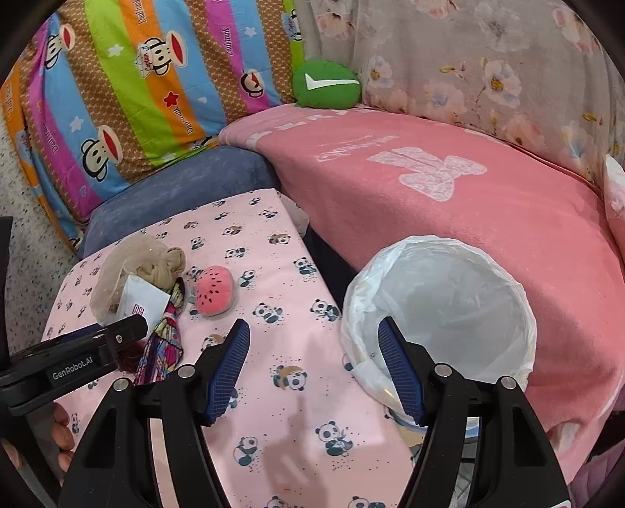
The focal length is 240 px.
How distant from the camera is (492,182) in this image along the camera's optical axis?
40.2cm

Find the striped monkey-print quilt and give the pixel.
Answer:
(129,89)

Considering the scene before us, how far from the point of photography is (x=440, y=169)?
17.59 inches

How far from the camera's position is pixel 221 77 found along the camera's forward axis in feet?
2.50

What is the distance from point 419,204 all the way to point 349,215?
6.92 inches

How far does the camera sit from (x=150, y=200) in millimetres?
628

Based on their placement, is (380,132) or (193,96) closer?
(380,132)

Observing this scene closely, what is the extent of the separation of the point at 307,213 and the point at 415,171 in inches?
12.95

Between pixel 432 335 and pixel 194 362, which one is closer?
pixel 194 362

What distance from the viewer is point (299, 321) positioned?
27.7 centimetres

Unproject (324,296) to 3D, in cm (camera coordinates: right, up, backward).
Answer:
(1.3, -4.2, -30.2)

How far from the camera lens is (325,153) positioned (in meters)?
0.54

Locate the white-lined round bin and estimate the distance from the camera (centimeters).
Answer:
(441, 309), 38.3 centimeters

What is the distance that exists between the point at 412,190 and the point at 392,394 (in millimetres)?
333

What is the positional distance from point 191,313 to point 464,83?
42.36 inches

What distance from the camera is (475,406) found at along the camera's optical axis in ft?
0.20

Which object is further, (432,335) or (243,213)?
(243,213)

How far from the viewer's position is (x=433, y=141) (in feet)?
1.93

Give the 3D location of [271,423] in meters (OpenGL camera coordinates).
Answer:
(-0.041, -0.155, -0.194)
